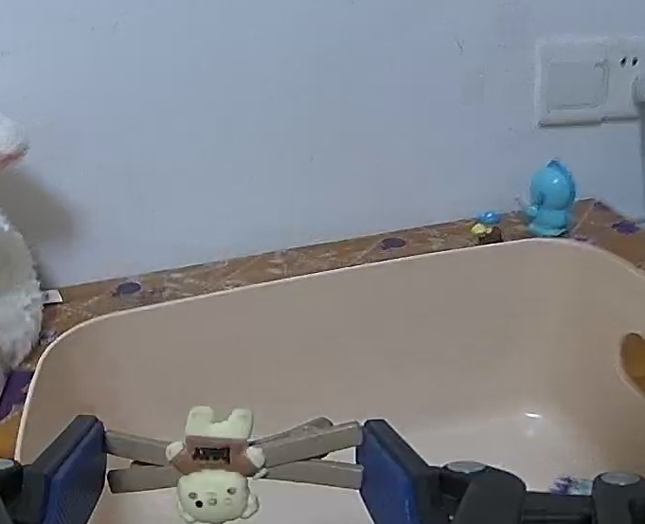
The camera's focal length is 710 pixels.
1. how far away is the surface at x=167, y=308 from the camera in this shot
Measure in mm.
~340 millimetres
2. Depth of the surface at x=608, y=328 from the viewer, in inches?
~14.4 inches
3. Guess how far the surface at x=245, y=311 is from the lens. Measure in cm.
~35.2 centimetres
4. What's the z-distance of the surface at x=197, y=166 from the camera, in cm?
~61.5 centimetres
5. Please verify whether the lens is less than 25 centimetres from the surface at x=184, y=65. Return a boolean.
false
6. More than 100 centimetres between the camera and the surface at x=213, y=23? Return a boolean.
false
